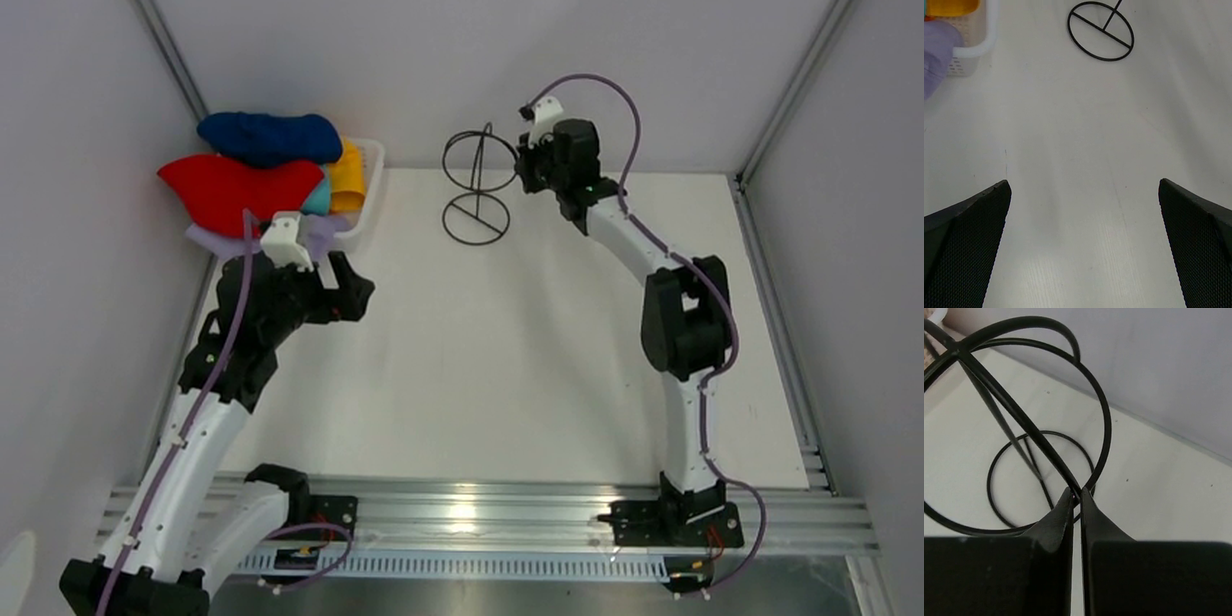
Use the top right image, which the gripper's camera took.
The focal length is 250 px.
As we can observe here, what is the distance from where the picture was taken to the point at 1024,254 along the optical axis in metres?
0.348

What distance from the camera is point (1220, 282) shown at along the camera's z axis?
8.2 centimetres

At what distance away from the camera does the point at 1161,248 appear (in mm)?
402

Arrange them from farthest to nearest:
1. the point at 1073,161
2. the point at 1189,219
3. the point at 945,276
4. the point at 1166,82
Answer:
the point at 1166,82, the point at 1073,161, the point at 1189,219, the point at 945,276

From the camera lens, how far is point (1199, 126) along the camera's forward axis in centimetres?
50.1

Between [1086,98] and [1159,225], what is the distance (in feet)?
0.828

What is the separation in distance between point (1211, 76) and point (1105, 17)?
0.887 feet

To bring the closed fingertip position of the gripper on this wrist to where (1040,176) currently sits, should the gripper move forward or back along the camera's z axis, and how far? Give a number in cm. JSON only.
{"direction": "forward", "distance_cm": 23.8}

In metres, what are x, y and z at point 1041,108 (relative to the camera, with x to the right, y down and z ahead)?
(-0.060, -0.077, 0.422)

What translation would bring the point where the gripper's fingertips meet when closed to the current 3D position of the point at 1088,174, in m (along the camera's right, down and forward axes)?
(0.014, 0.014, 0.259)

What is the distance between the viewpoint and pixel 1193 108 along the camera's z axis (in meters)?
0.511

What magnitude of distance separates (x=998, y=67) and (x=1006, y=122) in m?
0.101

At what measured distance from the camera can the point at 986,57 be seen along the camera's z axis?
42.3cm

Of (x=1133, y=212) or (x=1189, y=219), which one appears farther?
(x=1133, y=212)

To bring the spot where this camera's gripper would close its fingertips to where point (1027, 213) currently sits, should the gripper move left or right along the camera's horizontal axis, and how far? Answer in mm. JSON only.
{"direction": "left", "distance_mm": 76}

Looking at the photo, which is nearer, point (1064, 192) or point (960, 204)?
point (960, 204)

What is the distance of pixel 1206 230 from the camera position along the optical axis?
3.60 inches

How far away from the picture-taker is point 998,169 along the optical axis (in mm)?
374

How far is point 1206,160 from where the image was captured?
47.9cm

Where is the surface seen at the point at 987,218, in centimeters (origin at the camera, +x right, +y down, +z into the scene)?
(-4.2, 3.0, 11.8)

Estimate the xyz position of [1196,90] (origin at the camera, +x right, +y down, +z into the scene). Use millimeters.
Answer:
(255, -137, 529)

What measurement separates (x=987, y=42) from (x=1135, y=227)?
0.341 m

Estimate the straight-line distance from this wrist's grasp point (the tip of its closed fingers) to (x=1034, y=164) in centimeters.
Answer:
25.1

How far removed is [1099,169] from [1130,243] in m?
0.127

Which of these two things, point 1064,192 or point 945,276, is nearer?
point 945,276

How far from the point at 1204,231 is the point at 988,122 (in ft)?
1.184

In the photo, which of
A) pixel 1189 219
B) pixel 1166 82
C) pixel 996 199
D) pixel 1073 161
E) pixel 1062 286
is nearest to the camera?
pixel 1189 219
